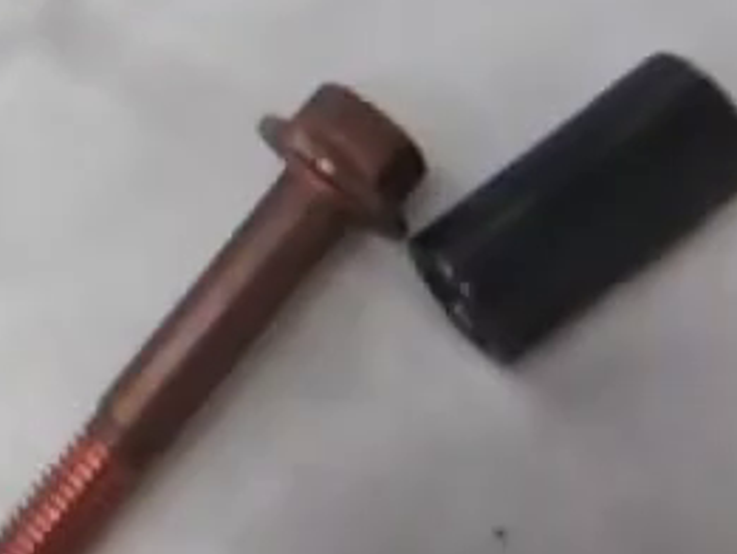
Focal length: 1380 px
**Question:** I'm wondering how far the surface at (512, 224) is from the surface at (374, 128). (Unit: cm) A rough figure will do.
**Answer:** 2 centimetres

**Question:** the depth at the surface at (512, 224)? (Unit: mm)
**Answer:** 149 millimetres

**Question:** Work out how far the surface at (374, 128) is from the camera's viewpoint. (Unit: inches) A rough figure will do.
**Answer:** 6 inches

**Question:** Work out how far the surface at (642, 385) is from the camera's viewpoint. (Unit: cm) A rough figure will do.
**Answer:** 16 centimetres

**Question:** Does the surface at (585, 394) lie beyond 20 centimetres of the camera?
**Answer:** No

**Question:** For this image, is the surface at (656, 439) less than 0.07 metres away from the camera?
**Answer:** No

